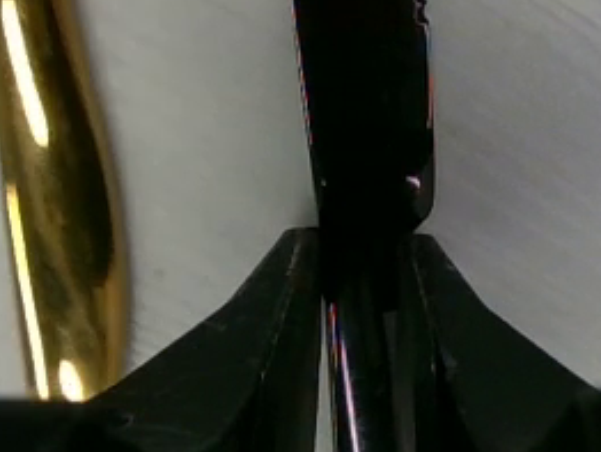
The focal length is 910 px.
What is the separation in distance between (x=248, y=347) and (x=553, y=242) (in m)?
0.072

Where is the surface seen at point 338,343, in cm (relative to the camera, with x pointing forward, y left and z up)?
(15.0, -0.6, -1.9)

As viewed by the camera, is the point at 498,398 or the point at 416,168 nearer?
the point at 498,398

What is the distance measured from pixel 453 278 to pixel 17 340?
0.080 metres

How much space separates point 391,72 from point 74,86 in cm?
4.7

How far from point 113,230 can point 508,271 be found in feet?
0.213

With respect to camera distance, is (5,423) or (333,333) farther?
(333,333)

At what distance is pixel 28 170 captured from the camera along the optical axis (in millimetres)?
140

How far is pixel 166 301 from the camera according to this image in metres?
0.154

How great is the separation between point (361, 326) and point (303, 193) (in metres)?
0.024

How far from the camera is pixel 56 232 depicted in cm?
14.4

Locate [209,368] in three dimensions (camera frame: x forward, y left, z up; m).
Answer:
(0.091, 0.009, -0.014)

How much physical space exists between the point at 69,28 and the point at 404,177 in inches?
2.14

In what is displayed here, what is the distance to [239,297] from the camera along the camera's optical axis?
0.369 feet

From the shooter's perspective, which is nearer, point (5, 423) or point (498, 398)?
point (5, 423)

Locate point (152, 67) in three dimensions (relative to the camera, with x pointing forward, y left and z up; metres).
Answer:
(0.135, 0.022, 0.024)

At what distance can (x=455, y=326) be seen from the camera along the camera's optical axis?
0.099m

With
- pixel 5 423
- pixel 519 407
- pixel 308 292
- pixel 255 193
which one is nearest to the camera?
pixel 5 423

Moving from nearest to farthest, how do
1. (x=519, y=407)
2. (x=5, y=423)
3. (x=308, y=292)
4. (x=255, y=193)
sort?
(x=5, y=423), (x=519, y=407), (x=308, y=292), (x=255, y=193)

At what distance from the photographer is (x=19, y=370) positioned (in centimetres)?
16.2

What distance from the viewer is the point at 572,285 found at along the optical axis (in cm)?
15.3

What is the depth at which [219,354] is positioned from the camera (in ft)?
0.310

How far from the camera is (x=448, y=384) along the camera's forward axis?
0.084 m
